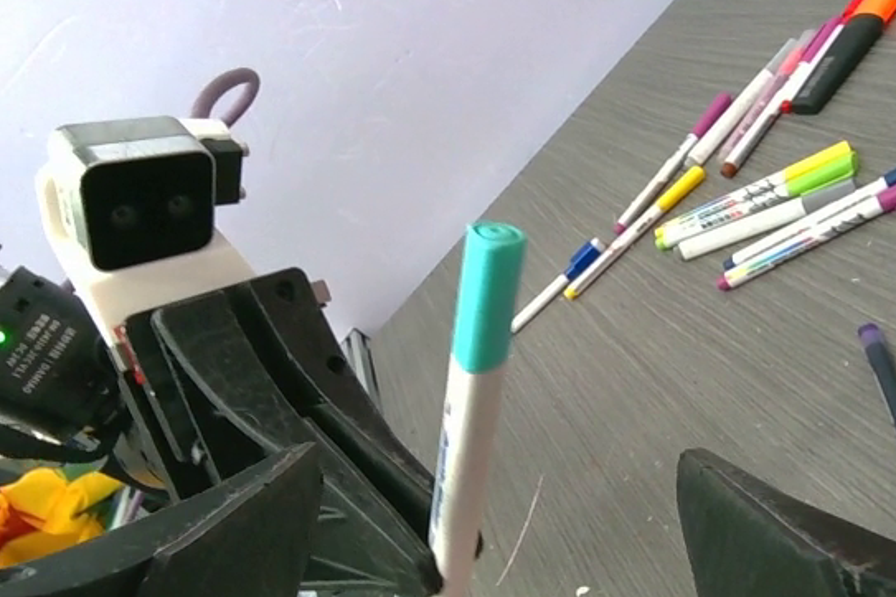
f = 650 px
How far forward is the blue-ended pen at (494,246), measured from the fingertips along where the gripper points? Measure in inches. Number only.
0.8
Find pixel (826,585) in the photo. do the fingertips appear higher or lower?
higher
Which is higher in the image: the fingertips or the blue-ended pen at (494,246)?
the blue-ended pen at (494,246)
